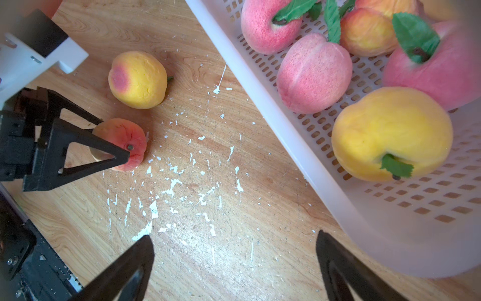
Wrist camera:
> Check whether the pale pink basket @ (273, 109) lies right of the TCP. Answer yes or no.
yes
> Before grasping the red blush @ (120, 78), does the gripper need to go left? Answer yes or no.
yes
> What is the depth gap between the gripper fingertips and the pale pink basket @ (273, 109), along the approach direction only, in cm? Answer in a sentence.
The forward distance from the fingertips along the gripper's pointing direction to the pale pink basket @ (273, 109) is 6.4 centimeters.
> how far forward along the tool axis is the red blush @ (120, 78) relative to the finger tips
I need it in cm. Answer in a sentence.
To be level with the red blush @ (120, 78), the gripper must still advance 18.0 centimeters.
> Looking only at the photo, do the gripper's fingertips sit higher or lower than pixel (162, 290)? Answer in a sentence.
The gripper's fingertips are higher in the photo.
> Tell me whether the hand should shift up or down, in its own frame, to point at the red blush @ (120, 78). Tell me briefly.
Move up.
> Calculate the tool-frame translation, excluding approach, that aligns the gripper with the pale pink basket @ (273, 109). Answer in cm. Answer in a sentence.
It's 2.8 centimeters right and 5.4 centimeters up in the gripper's frame.
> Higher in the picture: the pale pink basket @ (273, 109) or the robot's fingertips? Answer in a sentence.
In the picture, the pale pink basket @ (273, 109) appears higher than the robot's fingertips.
